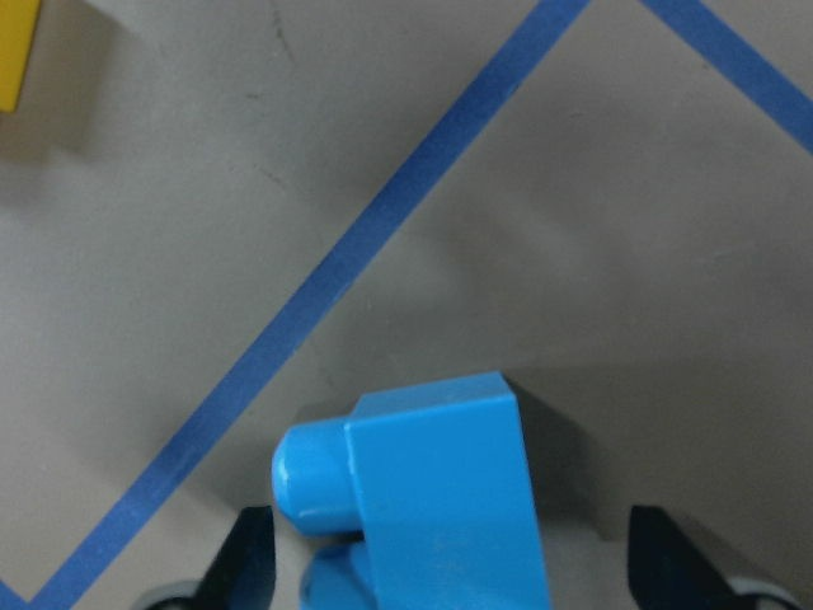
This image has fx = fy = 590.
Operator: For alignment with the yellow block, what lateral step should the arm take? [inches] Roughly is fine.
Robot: Left 4in
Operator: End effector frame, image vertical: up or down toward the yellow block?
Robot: Up
